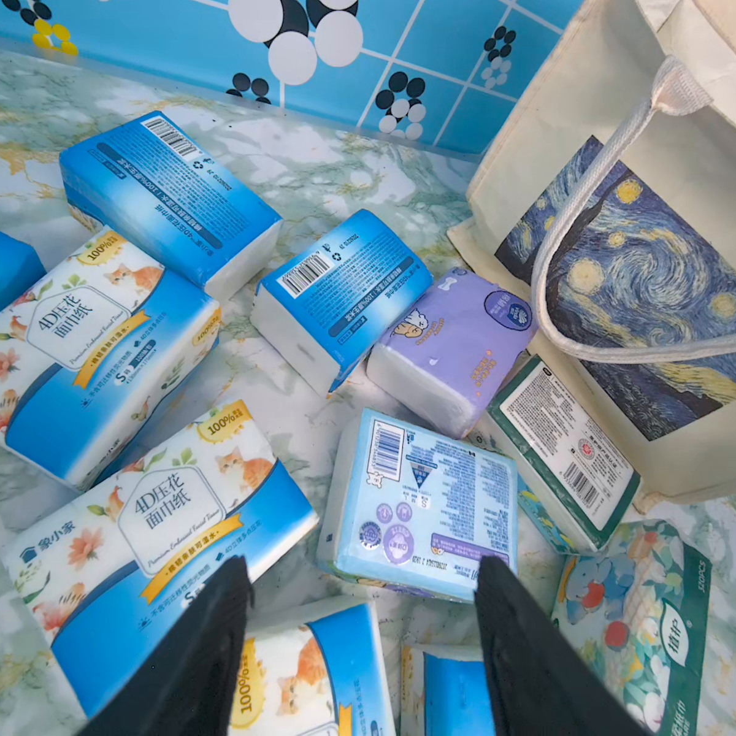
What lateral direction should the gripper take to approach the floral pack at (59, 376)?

left

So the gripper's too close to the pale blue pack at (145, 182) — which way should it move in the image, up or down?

down

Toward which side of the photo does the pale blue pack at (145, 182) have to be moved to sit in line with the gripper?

right

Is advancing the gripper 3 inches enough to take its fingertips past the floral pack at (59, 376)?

No.

